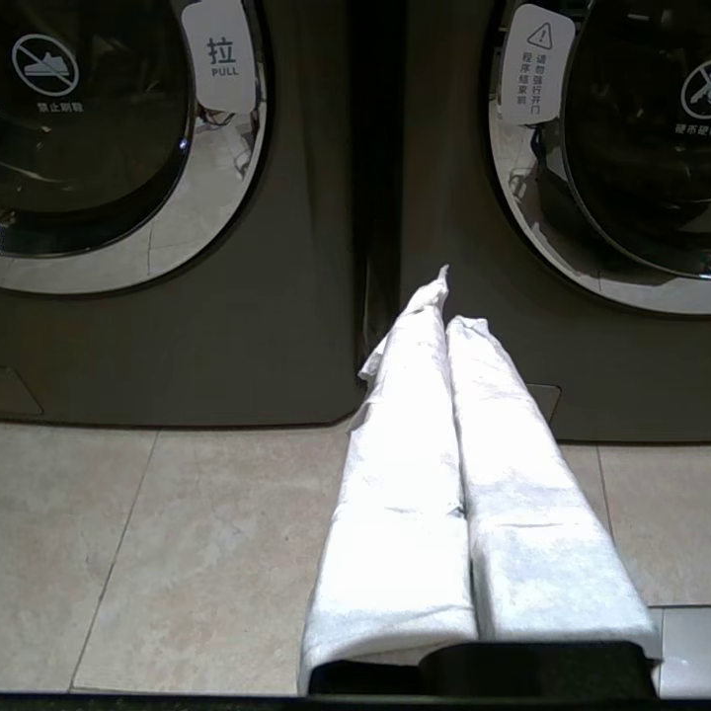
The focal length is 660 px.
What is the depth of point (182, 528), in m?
0.91
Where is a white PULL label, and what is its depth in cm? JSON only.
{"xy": [539, 38], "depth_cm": 54.0}
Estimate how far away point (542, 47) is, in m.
0.55
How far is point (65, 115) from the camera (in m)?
0.61
